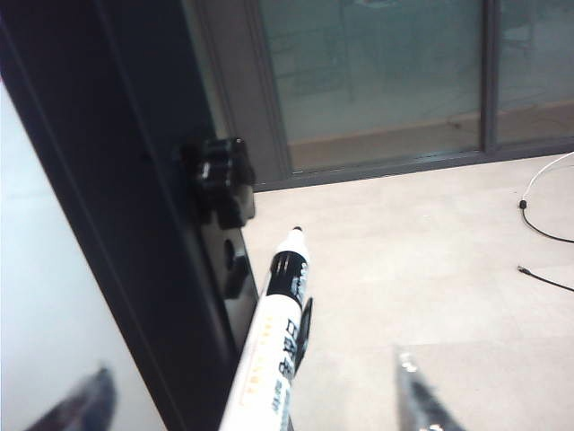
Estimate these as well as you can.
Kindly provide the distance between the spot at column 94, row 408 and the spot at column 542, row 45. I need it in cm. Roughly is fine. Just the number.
218
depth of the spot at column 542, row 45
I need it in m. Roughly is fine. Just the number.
1.78
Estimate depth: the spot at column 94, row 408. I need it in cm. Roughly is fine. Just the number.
9
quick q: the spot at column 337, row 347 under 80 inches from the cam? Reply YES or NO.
YES.
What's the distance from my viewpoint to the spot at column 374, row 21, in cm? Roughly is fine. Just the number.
180
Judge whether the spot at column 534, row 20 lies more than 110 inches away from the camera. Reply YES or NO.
NO.
